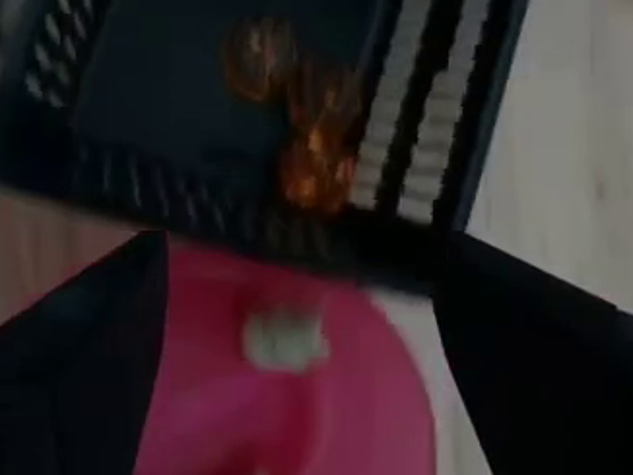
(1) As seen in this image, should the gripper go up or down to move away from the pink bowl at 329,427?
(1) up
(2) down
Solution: 1
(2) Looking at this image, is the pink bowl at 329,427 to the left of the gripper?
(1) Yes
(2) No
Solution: 2
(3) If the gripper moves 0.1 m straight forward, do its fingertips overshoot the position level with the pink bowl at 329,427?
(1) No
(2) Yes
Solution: 2
